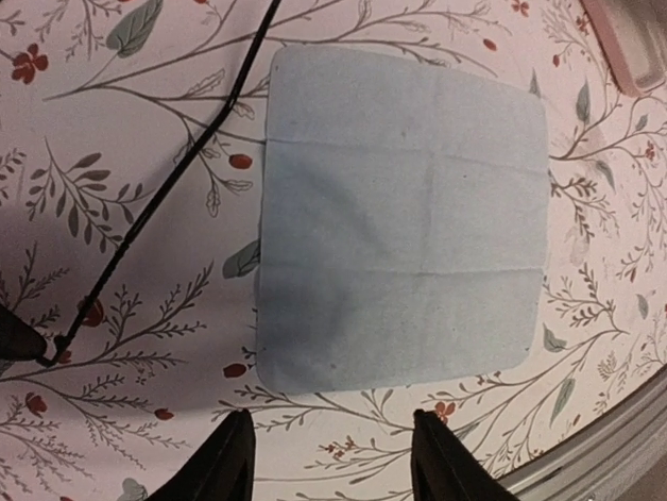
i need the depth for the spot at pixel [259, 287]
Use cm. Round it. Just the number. 13
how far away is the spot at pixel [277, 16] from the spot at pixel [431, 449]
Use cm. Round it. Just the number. 15
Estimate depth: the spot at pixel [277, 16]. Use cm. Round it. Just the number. 12
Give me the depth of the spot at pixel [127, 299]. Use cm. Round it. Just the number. 12
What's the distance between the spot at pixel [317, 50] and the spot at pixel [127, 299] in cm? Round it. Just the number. 12
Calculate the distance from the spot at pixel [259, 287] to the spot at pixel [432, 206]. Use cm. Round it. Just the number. 8
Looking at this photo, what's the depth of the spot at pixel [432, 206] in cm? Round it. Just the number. 14
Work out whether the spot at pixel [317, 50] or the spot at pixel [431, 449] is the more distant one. spot at pixel [317, 50]
